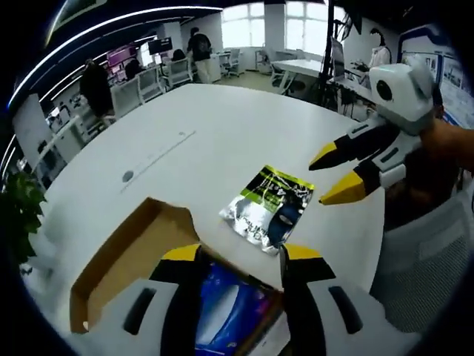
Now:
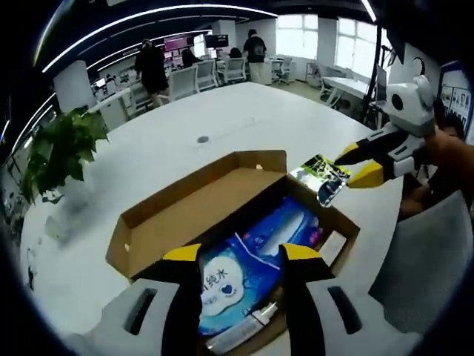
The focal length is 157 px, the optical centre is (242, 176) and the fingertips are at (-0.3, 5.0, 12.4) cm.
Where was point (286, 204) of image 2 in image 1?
[216, 274]
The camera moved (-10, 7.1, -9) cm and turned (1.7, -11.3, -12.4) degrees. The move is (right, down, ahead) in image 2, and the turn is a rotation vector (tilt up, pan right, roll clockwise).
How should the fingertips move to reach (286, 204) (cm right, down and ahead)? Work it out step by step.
Match in image 1: (216, 274)
Lens distortion: too large to triangulate
Estimated depth ~ 25.4 cm
Right of the camera ~ 7.5 cm
Down from the camera ~ 4.7 cm
Offset = (right, down, depth) - fingertips = (7.5, 4.7, 25.4) - (-0.3, 5.0, 12.4) = (7.8, -0.3, 13.0) cm
Is that point where the fingertips would close? no
